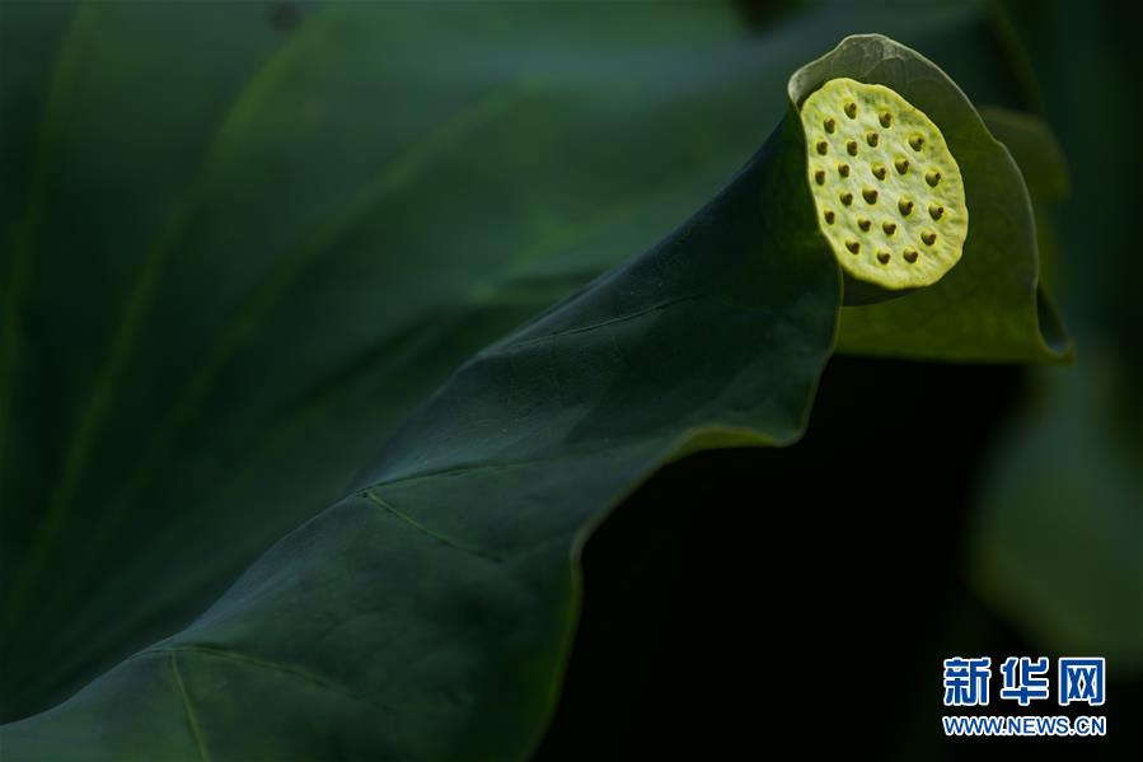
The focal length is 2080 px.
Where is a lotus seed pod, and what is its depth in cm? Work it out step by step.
Position in the image: (877, 197)
Edge pixels: (842, 78), (921, 286)
Span in pixels = √((921 − 842)² + (286 − 78)²) = 222 px
Actual span ≈ 7.5 cm
Depth = focal length × actual span ÷ span in pixels = 2080 × 7.5 ÷ 222 = 70.3 cm
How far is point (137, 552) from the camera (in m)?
0.880
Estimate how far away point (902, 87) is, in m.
0.708
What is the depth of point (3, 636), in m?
0.852
